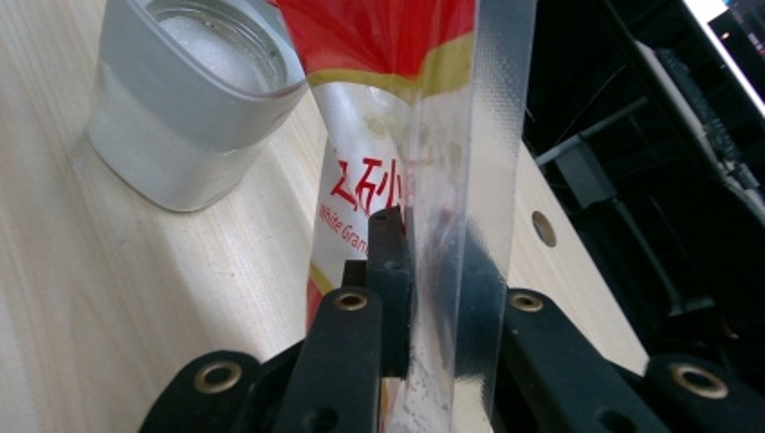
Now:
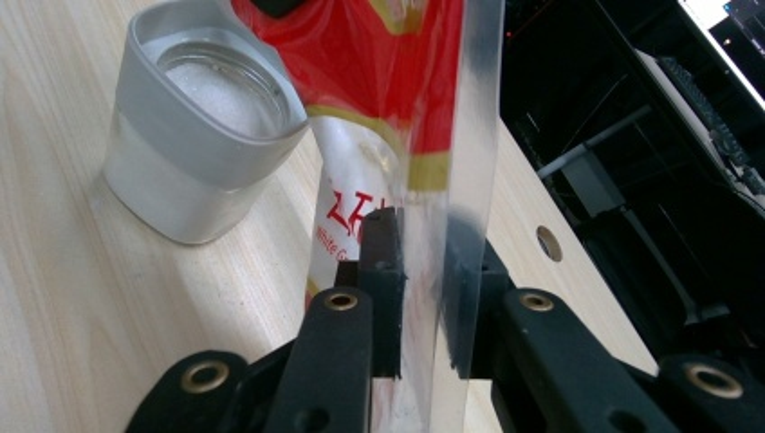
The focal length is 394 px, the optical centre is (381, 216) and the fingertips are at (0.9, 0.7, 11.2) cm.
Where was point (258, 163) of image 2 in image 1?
[254, 123]
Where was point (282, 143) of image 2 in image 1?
[279, 102]
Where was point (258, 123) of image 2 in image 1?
[254, 83]
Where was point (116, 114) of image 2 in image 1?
[100, 66]
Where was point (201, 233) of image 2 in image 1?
[191, 200]
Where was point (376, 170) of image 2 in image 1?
[384, 139]
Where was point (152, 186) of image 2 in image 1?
[139, 146]
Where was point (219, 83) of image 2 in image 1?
[212, 39]
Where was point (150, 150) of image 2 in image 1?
[137, 105]
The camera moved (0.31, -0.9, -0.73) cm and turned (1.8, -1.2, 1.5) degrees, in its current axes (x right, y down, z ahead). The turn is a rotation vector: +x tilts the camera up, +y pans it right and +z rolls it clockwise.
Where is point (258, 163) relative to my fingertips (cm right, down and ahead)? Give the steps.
Same point in image 1: (254, 123)
Lens distortion: small
Without the rotation = (254, 123) rotated by (-1.8, 1.2, -1.5) degrees = (262, 140)
Disparity in y = 140 - 163 = -23 px
Pixels from centre = 140 - 216 = -76 px
Depth = (focal length · move down - pixels from centre · move ahead) / disparity = (394 · (-0.9) - (-76) · (-0.73)) / (-23) = (-354.6 - 55.48) / (-23) = -410.08 / (-23) = 17.8 cm
Right of the camera = (x - centre x) · depth / focal length = (258 - 381) · 17.8 / 394 = -5.6 cm
Down from the camera = (y - centre y) · depth / focal length = (163 - 216) · 17.8 / 394 = -2.4 cm
Offset = (right, down, depth) - fingertips = (-5.6, -2.4, 17.8) - (0.9, 0.7, 11.2) = (-6.5, -3.1, 6.6) cm
If I closed now, would that point be between the fingertips? no
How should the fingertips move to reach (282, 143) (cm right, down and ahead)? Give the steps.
Same point in image 1: (279, 102)
Lens distortion: small
Without the rotation = (279, 102) rotated by (-1.8, 1.2, -1.5) degrees = (286, 118)
Disparity in y = 118 - 143 = -25 px
Pixels from centre = 118 - 216 = -98 px
Depth = (focal length · move down - pixels from centre · move ahead) / disparity = (394 · (-0.9) - (-98) · (-0.73)) / (-25) = (-354.6 - 71.54) / (-25) = -426.14 / (-25) = 17.0 cm
Right of the camera = (x - centre x) · depth / focal length = (282 - 381) · 17.0 / 394 = -4.3 cm
Down from the camera = (y - centre y) · depth / focal length = (143 - 216) · 17.0 / 394 = -3.1 cm
Offset = (right, down, depth) - fingertips = (-4.3, -3.1, 17.0) - (0.9, 0.7, 11.2) = (-5.2, -3.8, 5.8) cm
If I closed now, would that point be between the fingertips? no
